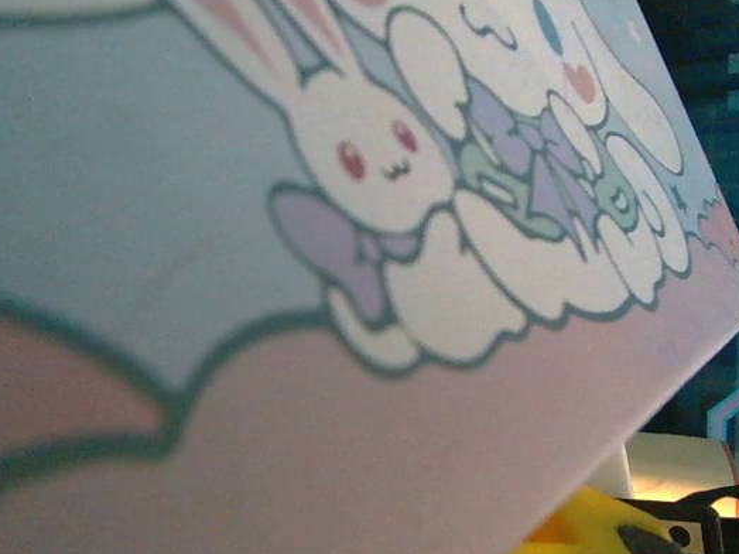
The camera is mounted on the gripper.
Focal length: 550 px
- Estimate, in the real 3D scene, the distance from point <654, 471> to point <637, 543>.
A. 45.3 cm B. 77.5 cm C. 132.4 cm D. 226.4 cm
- A. 45.3 cm
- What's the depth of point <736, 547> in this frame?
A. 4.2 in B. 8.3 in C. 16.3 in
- B. 8.3 in
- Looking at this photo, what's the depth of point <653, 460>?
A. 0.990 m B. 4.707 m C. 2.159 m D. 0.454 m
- D. 0.454 m
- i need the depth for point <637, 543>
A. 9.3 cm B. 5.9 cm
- B. 5.9 cm
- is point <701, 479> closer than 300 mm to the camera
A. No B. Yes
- A. No
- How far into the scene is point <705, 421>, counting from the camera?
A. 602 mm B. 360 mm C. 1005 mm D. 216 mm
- A. 602 mm
